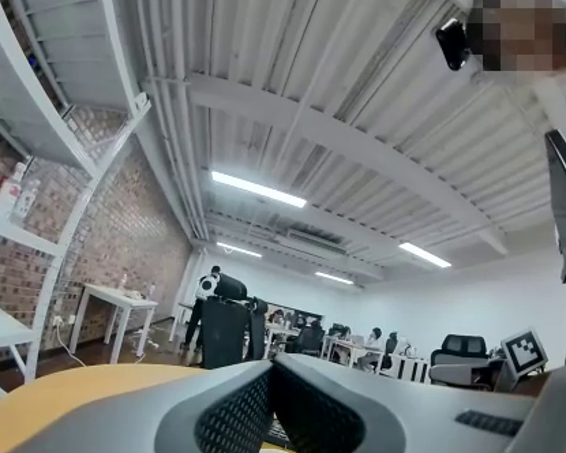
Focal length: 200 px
Is the camera closer to pixel x=100, y=163 than to pixel x=374, y=227? yes
I want the one farther from the camera, pixel x=442, y=352 or pixel x=460, y=315. pixel x=460, y=315
depth of pixel x=347, y=296
(Unit: feet) Round it. roughly 14 feet
Is pixel x=98, y=345 set back farther from the camera than pixel x=424, y=341? no
